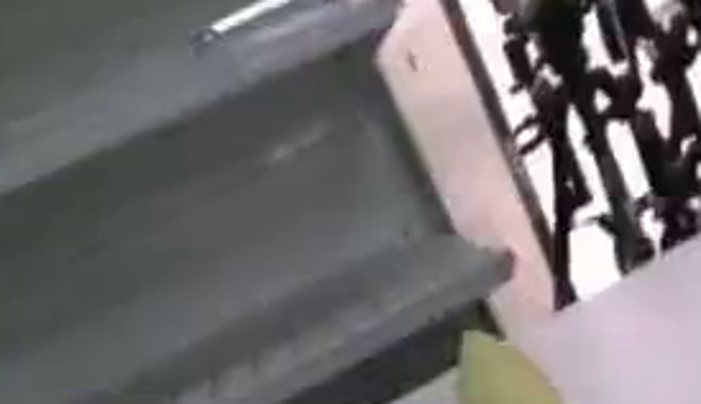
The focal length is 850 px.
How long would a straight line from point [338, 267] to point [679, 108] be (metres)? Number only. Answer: 0.60
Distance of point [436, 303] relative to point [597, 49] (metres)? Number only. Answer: 0.52
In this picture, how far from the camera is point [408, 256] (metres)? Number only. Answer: 1.32
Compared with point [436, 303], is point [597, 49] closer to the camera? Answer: nope
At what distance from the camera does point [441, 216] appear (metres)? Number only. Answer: 1.44
